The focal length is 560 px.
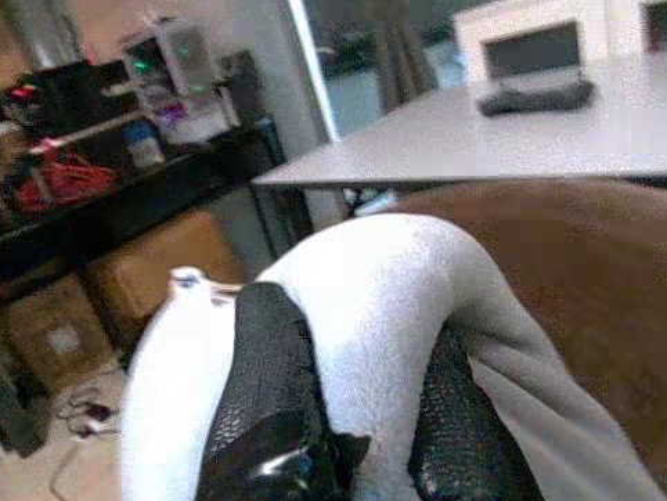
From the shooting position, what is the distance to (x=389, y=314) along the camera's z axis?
7.0 cm

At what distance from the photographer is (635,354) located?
473 millimetres

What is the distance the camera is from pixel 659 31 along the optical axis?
109.1cm

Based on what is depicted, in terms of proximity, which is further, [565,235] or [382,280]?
[565,235]

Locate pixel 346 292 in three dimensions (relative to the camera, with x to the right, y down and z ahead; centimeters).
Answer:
(0.2, 0.6, 7.6)

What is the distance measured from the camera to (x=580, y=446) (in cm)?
11.8

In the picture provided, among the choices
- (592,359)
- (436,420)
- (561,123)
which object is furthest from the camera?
(561,123)

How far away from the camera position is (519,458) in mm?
64

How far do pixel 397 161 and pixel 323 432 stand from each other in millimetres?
911

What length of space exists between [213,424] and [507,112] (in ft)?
3.421

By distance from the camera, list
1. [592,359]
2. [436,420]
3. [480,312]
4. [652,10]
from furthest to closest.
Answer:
[652,10]
[592,359]
[480,312]
[436,420]

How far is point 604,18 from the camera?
1.143m

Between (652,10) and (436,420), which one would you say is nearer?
(436,420)

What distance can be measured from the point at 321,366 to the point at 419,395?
0.040 ft

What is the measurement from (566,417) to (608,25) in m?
1.230

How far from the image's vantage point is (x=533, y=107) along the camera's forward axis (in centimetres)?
96.8

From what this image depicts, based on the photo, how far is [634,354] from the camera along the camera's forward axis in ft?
1.557

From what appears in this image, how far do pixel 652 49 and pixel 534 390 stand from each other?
3.991 ft

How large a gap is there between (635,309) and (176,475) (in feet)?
1.577

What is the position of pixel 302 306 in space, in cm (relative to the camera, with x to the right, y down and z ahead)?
(-0.4, 0.8, 8.0)

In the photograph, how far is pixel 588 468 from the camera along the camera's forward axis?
116mm

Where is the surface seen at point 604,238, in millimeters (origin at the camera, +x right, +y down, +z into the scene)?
(250, -11, 537)

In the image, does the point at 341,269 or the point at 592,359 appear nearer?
the point at 341,269
